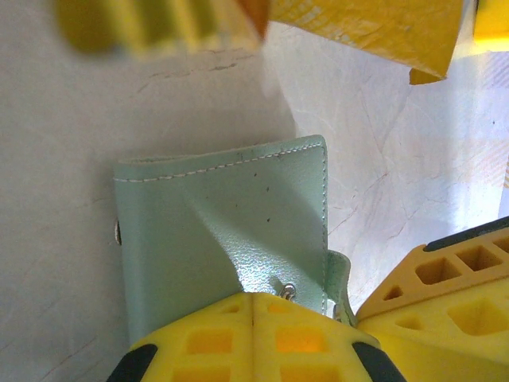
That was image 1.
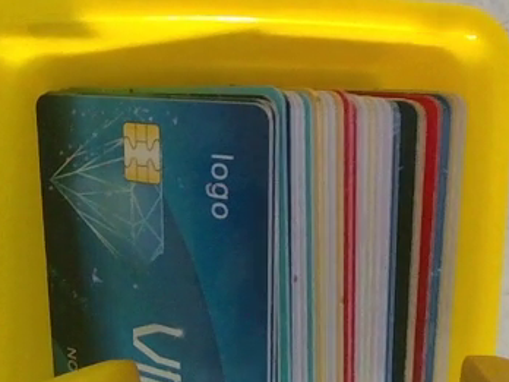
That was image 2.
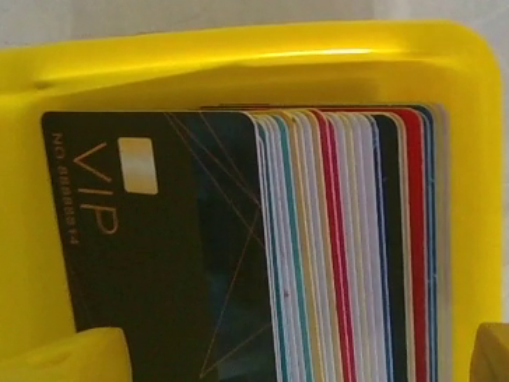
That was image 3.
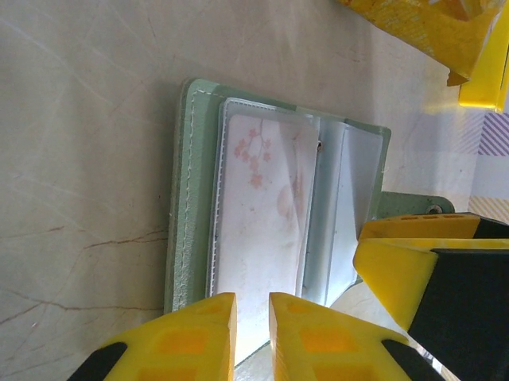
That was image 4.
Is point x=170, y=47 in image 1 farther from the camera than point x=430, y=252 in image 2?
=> no
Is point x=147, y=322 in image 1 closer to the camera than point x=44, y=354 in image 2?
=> yes
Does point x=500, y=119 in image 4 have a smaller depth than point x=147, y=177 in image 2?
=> no
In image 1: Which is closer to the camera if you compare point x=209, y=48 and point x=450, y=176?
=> point x=209, y=48
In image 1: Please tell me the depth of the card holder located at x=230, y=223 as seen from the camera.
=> about 82mm
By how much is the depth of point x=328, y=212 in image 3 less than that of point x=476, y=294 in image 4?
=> 21mm
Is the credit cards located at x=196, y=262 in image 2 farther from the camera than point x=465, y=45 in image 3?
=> no
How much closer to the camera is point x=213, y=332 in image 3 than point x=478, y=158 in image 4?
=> 562mm
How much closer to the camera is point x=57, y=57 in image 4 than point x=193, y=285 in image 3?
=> 31mm
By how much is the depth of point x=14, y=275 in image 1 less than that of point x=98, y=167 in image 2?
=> 41mm
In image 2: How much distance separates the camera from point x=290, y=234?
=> about 93mm
